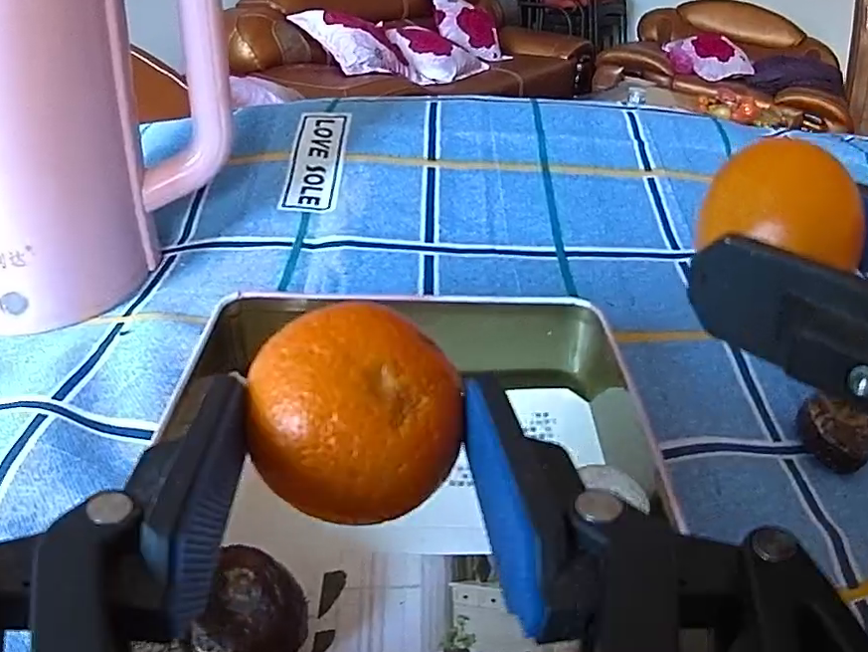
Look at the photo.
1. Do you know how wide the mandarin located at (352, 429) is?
~0.040 meters
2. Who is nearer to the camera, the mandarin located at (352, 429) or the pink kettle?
the mandarin
